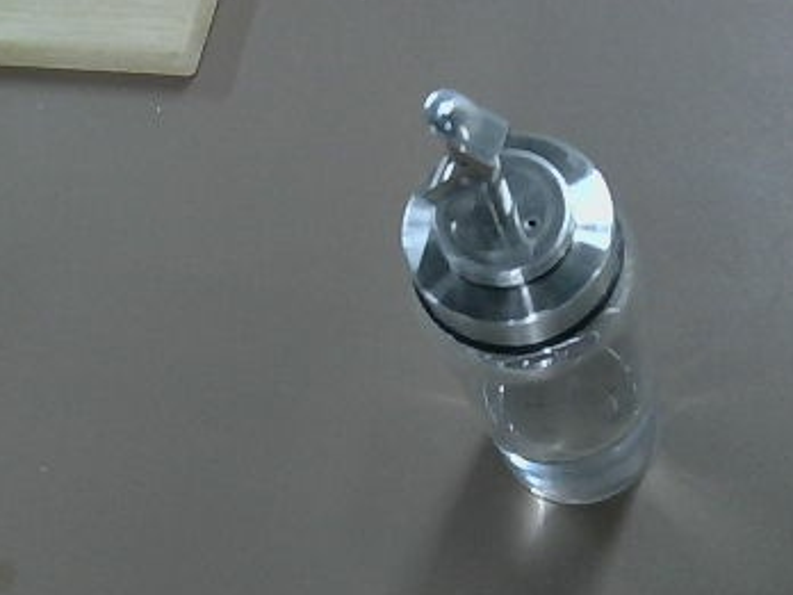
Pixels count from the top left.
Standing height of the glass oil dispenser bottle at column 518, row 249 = 8 in
